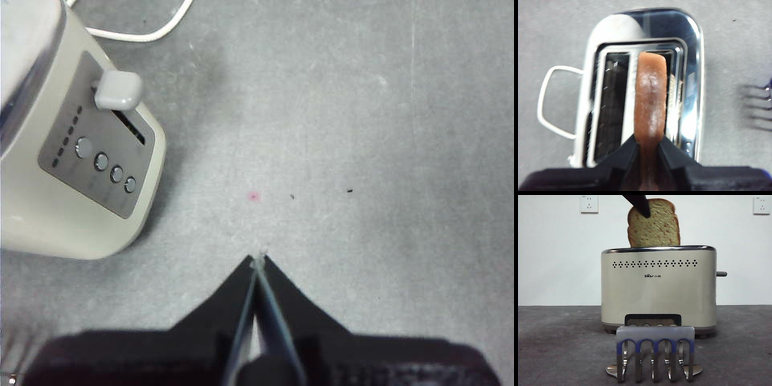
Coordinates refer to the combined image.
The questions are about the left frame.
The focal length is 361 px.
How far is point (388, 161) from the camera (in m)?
0.335
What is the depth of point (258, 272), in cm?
11.3
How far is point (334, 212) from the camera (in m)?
0.325
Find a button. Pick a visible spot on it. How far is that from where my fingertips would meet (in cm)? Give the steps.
Where the fingertips would meet: at (263, 262), depth ≈ 13.4 cm
Button: at (83, 148), depth ≈ 23.5 cm
Forward = object depth - fingertip depth = 23.5 - 13.4 = 10.1 cm
Right of the fingertips ≈ -11.6 cm
Down from the fingertips ≈ -5.4 cm
Distance = √(forward² + right² + down²) = √(10.1² + (-11.6)² + (-5.4)²) = 16.3 cm
